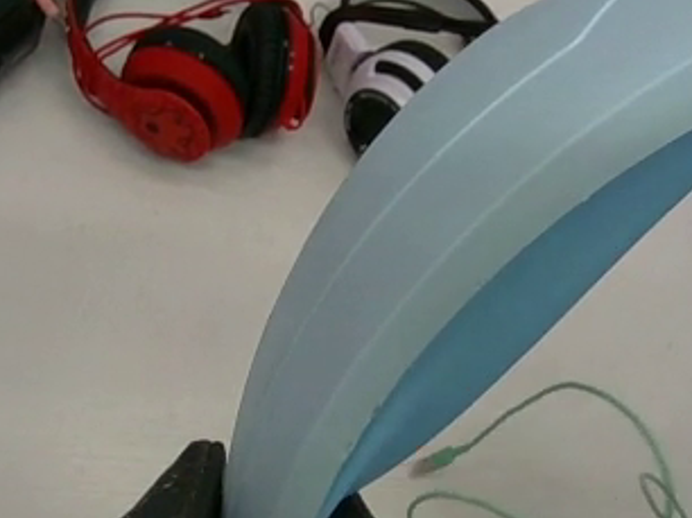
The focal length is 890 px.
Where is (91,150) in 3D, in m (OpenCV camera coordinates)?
(-0.175, -0.074, 0.609)

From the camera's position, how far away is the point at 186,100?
56.9 centimetres

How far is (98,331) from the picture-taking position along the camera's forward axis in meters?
0.561

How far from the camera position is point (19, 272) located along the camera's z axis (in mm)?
557

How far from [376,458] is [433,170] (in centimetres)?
3.5

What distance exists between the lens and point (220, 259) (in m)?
0.612

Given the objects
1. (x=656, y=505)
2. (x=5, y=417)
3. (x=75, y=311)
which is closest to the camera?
(x=5, y=417)

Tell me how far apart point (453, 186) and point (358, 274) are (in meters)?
0.014

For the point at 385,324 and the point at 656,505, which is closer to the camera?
the point at 385,324

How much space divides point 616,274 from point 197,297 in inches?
13.75

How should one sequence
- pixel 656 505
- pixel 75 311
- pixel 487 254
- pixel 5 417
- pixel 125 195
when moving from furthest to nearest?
pixel 656 505, pixel 125 195, pixel 75 311, pixel 5 417, pixel 487 254

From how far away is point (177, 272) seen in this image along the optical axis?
597 millimetres

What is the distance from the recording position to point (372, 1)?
0.712 metres

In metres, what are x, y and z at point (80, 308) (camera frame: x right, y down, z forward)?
(-0.172, 0.032, 0.562)

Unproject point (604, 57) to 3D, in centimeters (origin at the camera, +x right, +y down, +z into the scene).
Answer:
(2.6, -2.0, 9.3)

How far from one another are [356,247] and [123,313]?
0.495m

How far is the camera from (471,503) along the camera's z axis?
23.96 inches

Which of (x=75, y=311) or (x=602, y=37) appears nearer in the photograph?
(x=602, y=37)

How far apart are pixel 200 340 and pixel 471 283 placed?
1.665 feet

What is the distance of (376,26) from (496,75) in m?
0.597

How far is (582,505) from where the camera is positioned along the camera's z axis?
2.102ft

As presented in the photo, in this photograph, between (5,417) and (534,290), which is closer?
(534,290)

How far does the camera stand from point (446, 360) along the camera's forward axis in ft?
0.356
